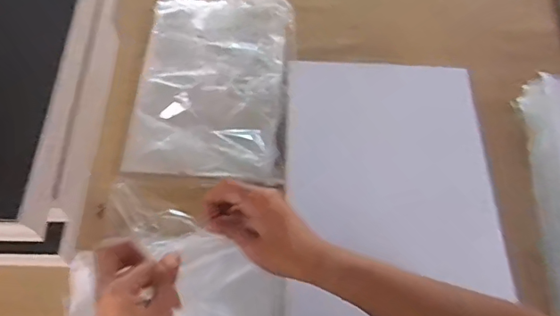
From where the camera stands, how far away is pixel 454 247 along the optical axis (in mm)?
808

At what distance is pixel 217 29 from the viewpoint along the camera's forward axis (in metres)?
0.85

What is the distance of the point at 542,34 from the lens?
949 mm

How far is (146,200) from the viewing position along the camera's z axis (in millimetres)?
704

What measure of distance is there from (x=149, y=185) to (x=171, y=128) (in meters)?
0.10

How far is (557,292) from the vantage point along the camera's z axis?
0.66 m

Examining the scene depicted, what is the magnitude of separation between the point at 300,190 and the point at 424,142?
202 mm

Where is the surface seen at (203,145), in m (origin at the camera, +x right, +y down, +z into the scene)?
(-0.113, -0.019, 0.747)

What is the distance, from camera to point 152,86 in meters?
0.79

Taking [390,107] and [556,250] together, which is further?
[390,107]

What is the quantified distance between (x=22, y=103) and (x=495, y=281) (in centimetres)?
78.2

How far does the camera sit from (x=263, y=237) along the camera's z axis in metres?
0.45

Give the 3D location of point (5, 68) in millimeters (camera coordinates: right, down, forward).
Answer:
(-434, -142, 782)

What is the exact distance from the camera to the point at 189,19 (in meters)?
0.86

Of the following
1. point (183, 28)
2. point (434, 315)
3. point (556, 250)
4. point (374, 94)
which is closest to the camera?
point (434, 315)

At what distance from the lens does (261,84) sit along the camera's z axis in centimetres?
80.5

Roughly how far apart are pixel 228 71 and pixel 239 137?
0.13m

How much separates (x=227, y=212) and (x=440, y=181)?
424 millimetres

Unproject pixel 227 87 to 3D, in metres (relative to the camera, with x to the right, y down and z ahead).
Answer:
(-0.084, -0.112, 0.805)

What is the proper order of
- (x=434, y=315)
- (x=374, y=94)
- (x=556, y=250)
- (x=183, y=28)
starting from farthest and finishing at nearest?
(x=183, y=28) > (x=374, y=94) > (x=556, y=250) > (x=434, y=315)

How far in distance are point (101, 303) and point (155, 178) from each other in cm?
29.6

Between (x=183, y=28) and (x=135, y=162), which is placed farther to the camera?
(x=183, y=28)

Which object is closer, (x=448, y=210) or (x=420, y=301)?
(x=420, y=301)
